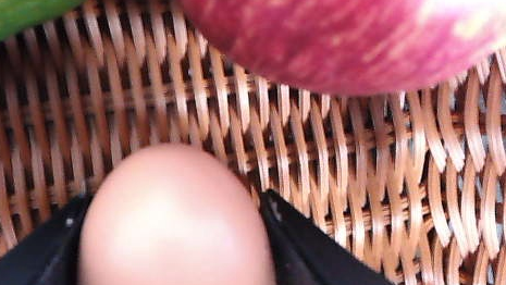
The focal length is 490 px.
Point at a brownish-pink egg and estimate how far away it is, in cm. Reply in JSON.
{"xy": [177, 276], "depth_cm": 9.1}
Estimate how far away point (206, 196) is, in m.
0.097
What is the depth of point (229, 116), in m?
0.125
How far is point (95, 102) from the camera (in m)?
0.124
